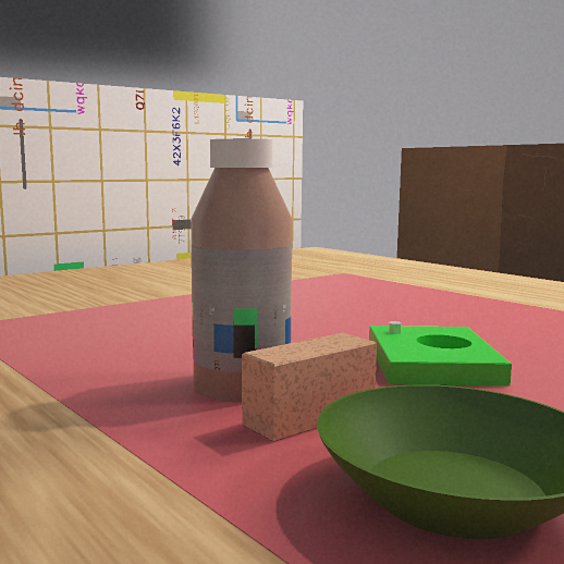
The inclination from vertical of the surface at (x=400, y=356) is 89 deg.
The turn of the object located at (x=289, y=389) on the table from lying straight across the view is 39 deg.
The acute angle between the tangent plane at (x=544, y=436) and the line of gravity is 39 deg.
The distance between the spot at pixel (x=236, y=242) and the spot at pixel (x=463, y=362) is 5.3 inches.
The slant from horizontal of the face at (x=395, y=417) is 49 deg.
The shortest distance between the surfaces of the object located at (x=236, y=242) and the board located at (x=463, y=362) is 2.0 inches.
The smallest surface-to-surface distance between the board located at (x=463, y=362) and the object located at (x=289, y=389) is 1.4 inches.
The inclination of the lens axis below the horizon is 10 deg.
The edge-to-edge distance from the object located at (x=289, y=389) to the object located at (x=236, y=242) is 0.7 inches.
